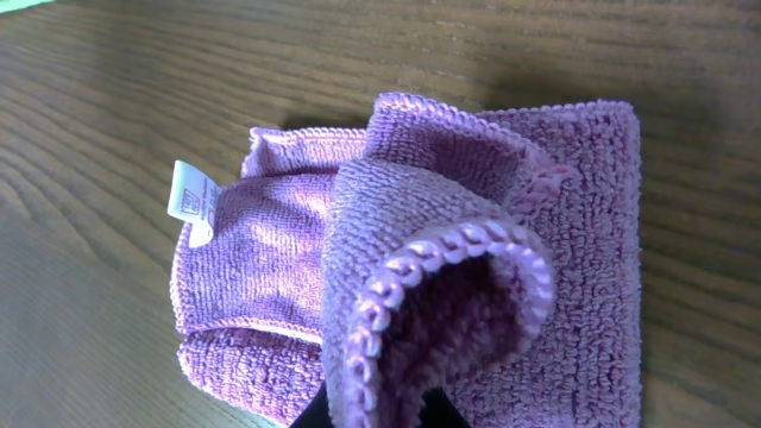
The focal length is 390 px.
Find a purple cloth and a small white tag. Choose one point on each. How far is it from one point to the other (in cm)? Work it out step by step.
Purple cloth: pixel (421, 253), depth ≈ 6.8 cm
Small white tag: pixel (194, 195), depth ≈ 14.9 cm
Offset in the image plane ≈ 8.0 cm
Depth offset = 14.9 − 6.8 = 8.1 cm
Total distance = √(offset in the image plane² + depth offset²) = √(8.0² + 8.1²) = 11.4 cm
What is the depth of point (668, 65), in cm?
11.8
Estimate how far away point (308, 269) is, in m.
0.150
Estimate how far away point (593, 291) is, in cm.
11.0
